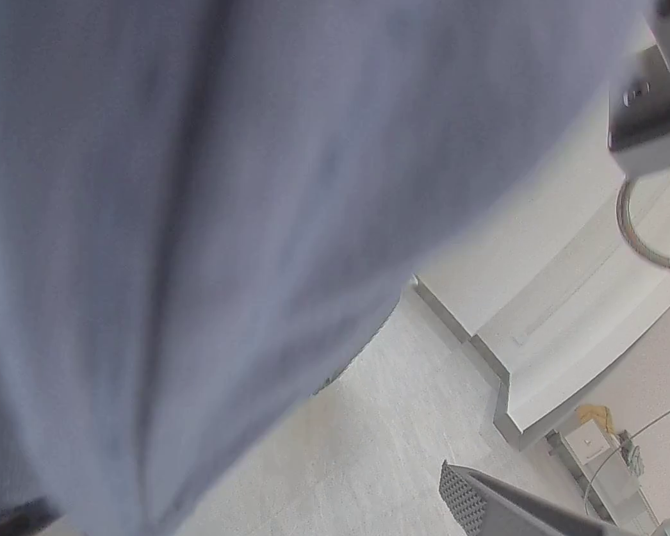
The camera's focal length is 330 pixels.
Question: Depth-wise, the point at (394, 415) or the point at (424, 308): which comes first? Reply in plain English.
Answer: Depth-wise, of the point at (394, 415) and the point at (424, 308), the nearer is the point at (394, 415).

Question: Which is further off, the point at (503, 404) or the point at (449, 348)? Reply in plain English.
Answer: Of the point at (503, 404) and the point at (449, 348), the more distant from the viewpoint is the point at (449, 348).

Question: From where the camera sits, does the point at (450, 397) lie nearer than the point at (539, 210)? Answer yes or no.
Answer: yes

